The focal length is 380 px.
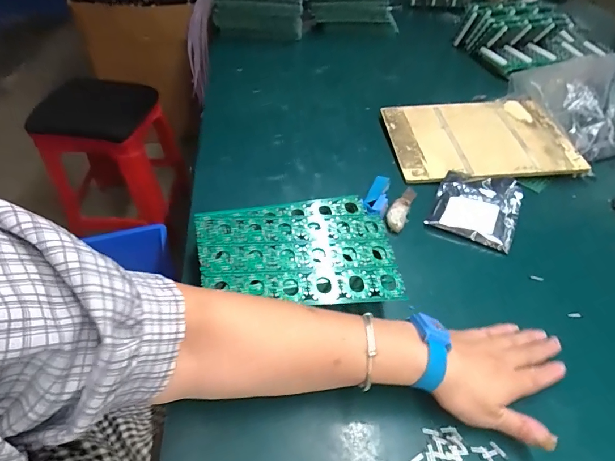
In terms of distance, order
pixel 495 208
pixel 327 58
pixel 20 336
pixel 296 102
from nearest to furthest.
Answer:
pixel 20 336
pixel 495 208
pixel 296 102
pixel 327 58

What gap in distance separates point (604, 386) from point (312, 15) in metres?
1.165

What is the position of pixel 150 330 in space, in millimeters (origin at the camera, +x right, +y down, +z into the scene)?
(-102, 65, 244)

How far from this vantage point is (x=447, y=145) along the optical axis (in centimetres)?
66.5

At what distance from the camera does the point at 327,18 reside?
1157 millimetres

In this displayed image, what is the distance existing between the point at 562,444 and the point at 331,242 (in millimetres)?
290

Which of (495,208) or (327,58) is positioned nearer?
(495,208)

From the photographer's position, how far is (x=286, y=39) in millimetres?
1032

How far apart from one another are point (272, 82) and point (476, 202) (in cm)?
52.0

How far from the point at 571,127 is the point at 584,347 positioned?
0.420 metres

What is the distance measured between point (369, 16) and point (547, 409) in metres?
1.144

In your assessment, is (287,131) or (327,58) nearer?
(287,131)

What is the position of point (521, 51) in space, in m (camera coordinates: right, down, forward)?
(0.574, -0.480, 1.009)

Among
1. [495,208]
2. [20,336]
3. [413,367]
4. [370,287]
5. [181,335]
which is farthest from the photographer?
[495,208]

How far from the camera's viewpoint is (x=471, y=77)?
106.3 cm

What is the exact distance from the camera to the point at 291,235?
16.92 inches

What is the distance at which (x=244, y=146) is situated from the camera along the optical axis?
657 millimetres

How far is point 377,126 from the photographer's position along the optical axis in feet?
2.361

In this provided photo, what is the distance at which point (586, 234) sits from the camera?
542 mm

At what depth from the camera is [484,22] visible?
960 millimetres

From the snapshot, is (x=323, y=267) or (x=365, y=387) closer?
(x=365, y=387)

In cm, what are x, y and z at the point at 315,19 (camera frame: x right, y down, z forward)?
(2.5, -65.6, 117.0)

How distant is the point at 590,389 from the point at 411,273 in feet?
0.699
